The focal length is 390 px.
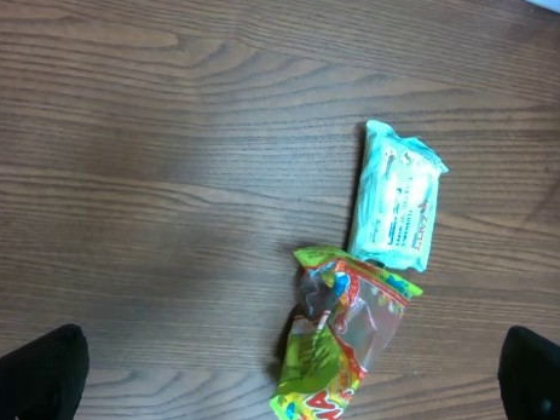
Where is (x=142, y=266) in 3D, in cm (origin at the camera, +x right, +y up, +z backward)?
(-11.6, -4.8, -33.2)

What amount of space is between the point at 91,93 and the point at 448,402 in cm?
44.0

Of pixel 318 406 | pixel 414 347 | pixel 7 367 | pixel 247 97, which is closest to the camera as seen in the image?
pixel 7 367

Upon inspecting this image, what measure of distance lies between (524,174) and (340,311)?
24.9cm

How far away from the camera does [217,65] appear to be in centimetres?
33.2

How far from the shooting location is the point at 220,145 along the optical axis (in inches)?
13.27

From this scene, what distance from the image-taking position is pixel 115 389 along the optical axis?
334mm

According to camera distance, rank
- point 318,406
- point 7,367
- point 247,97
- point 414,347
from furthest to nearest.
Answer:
point 414,347 > point 247,97 > point 318,406 > point 7,367

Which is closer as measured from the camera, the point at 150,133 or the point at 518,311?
the point at 150,133

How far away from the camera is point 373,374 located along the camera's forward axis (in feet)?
1.236

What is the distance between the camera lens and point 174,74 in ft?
1.072

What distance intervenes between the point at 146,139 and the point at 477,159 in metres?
0.309

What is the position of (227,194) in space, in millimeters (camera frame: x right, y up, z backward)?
(-45, 14, -341)

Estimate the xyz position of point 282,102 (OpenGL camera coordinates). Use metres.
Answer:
(0.002, 0.094, -0.344)

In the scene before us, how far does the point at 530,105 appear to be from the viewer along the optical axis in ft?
1.275

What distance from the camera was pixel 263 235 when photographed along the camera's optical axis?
349 millimetres

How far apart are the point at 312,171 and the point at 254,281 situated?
4.36 inches

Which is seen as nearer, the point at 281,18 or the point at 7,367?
the point at 7,367

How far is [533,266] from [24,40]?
510 millimetres

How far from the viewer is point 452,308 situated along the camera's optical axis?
387 mm

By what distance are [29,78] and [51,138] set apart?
4.9 cm

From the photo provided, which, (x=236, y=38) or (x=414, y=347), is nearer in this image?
(x=236, y=38)

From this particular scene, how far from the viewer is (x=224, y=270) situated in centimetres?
34.4
